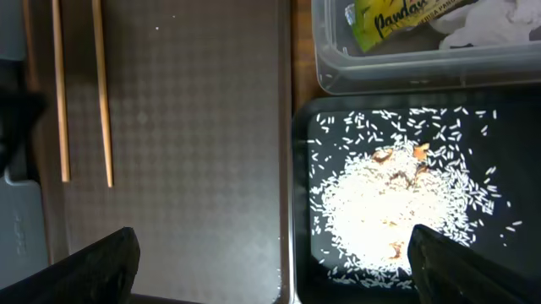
the black tray @ (504, 149) lateral side relative to the gripper: right
gripper advance needed to reach the black tray @ (504, 149): 13 cm
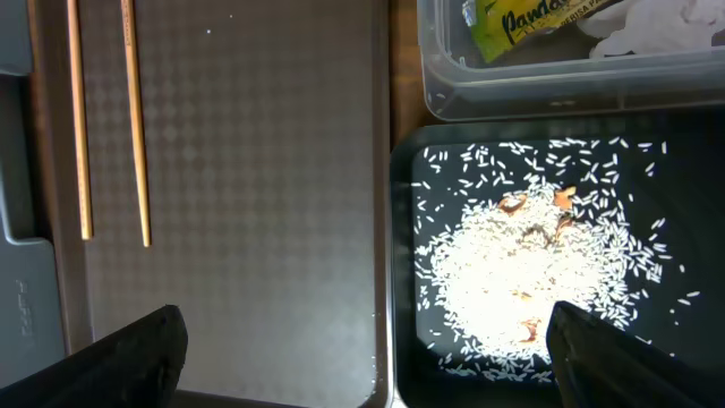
the black tray @ (681, 193) lateral side relative to the gripper: right
gripper advance needed to reach the black tray @ (681, 193): 13 cm
